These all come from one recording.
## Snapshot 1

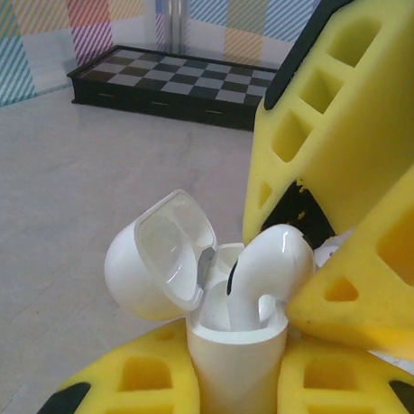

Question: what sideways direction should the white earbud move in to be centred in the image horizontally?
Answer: Left

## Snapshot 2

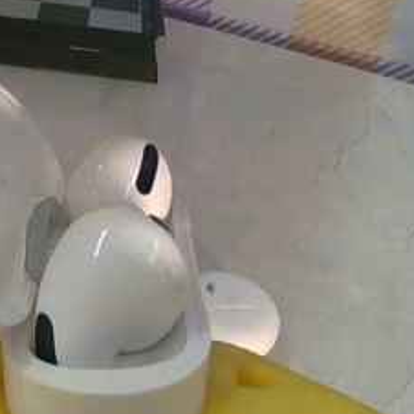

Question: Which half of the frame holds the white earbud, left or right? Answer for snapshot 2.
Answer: Left

